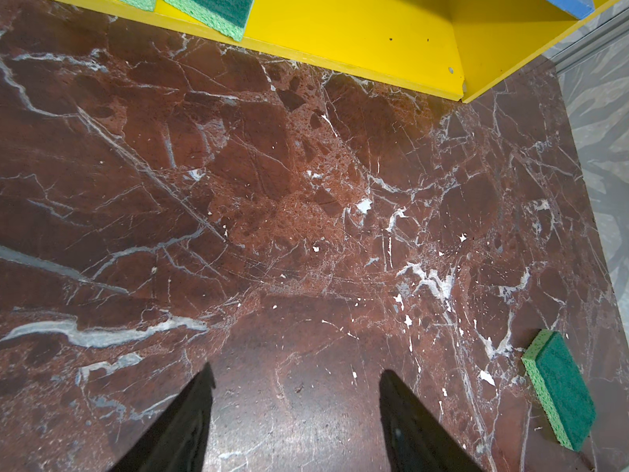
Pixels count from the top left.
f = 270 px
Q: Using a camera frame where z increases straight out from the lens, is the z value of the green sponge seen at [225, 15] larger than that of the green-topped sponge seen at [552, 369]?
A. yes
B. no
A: B
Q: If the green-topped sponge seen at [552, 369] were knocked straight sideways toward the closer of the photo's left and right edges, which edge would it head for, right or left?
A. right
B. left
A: A
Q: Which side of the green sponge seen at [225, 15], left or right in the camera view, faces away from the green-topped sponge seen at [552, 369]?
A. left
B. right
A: A
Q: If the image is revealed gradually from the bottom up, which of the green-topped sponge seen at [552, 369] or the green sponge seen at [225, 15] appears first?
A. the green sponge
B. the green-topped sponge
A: B
